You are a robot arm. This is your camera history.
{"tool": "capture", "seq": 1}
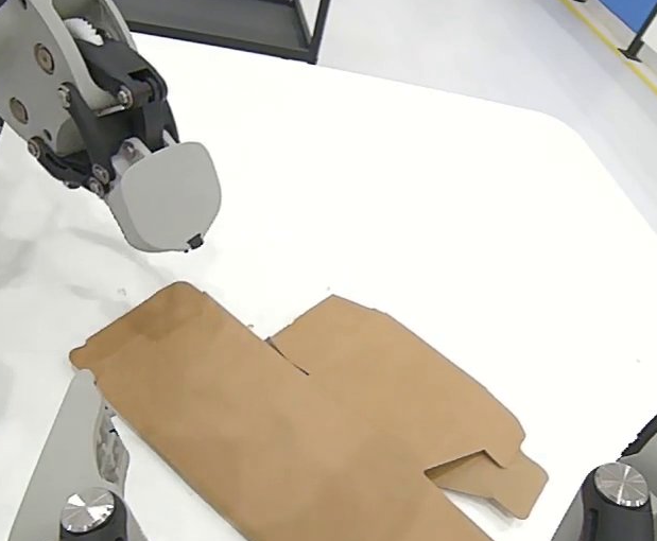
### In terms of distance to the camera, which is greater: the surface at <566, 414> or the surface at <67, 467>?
surface at <566, 414>

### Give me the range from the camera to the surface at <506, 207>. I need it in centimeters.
47.1

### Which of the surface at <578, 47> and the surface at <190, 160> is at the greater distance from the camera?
surface at <578, 47>

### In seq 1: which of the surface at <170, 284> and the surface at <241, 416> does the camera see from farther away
surface at <170, 284>

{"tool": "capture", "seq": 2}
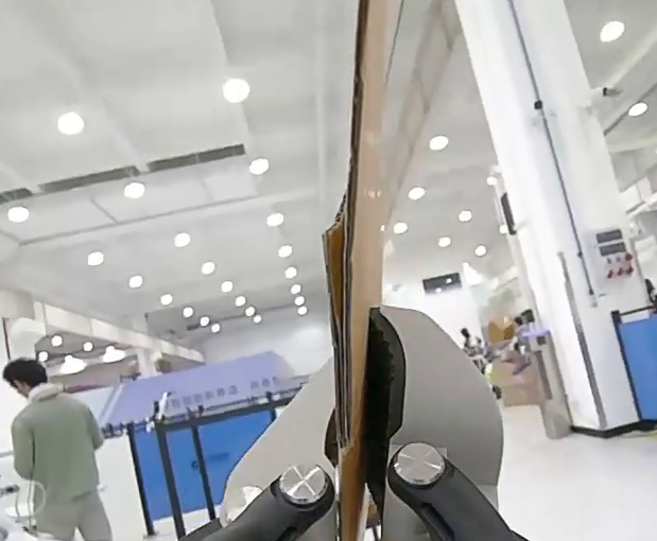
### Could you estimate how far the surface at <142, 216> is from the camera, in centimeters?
598.3

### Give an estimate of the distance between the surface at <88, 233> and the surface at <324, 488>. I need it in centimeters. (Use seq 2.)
670.9

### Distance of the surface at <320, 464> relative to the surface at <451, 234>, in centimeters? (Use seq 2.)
581.0

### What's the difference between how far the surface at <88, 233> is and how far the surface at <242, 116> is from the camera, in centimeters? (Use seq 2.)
137.8

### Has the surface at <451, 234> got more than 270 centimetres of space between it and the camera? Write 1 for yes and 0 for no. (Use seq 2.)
1

